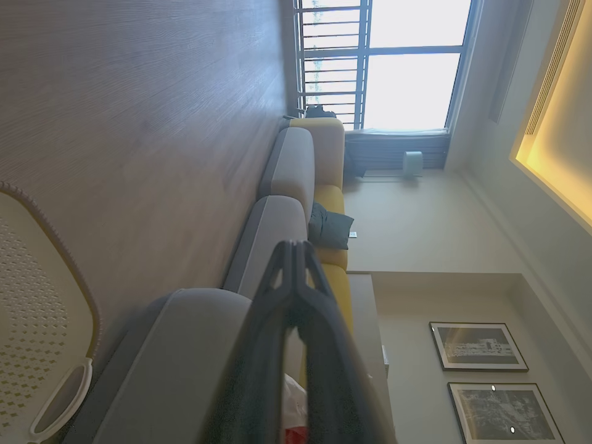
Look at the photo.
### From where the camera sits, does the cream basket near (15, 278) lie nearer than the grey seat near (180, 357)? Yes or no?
Yes

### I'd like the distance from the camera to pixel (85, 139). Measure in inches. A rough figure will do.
24 inches

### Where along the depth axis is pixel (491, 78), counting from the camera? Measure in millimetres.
2953 millimetres

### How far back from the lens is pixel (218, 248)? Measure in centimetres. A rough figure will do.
137 centimetres

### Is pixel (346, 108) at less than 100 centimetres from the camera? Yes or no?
No

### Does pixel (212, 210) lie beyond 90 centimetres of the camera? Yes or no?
Yes

